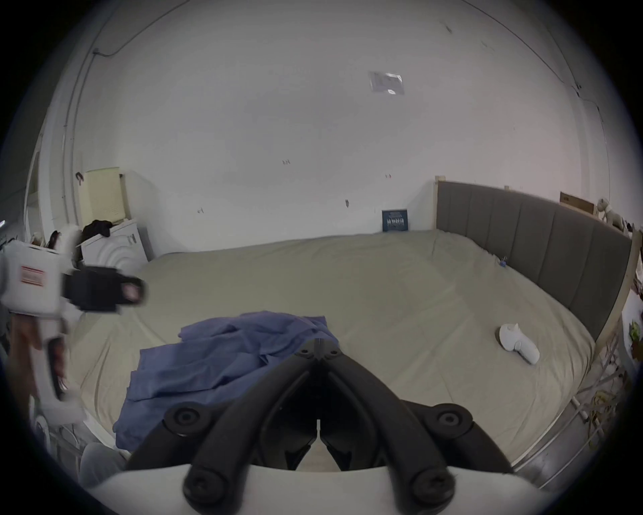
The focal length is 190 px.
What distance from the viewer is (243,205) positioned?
1095 millimetres

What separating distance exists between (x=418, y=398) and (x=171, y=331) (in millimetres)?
625

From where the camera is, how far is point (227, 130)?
0.908m

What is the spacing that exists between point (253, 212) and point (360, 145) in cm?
76.7

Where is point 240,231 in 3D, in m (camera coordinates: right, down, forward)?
(-0.523, -0.173, 1.156)

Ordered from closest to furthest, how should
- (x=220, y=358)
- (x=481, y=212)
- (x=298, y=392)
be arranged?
(x=298, y=392)
(x=220, y=358)
(x=481, y=212)

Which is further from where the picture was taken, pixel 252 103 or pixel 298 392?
pixel 252 103

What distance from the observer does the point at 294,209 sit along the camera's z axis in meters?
1.116

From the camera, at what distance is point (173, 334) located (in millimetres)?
402

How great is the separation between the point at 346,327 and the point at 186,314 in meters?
0.491

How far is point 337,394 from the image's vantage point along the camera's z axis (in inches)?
2.68

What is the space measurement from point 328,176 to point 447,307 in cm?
91.9

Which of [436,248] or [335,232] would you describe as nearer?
[436,248]

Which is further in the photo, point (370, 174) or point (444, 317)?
point (370, 174)

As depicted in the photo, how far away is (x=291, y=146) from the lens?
97.3cm

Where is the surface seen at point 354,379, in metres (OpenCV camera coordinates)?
(0.013, 0.049, 0.066)

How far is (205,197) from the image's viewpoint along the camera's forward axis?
1.064m

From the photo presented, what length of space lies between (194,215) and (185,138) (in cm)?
55.1

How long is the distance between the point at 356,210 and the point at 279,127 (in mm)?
687

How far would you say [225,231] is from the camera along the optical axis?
1.155m

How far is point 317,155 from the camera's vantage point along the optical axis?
998mm

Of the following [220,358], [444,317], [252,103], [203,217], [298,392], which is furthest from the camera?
[203,217]

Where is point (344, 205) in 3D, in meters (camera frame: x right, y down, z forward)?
(0.137, -0.316, 1.114)
